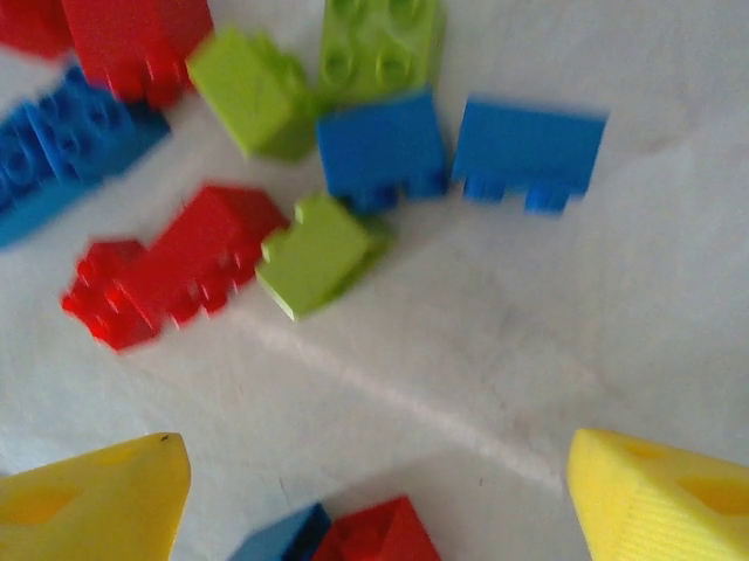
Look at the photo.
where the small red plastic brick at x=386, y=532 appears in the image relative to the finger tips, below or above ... Below.
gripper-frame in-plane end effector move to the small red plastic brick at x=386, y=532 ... 4mm to the right, 67mm down.
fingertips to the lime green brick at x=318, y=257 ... 15mm to the left, 23mm up, 48mm forward.
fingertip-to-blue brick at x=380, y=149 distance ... 73mm.
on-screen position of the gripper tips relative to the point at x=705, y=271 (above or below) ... Below.
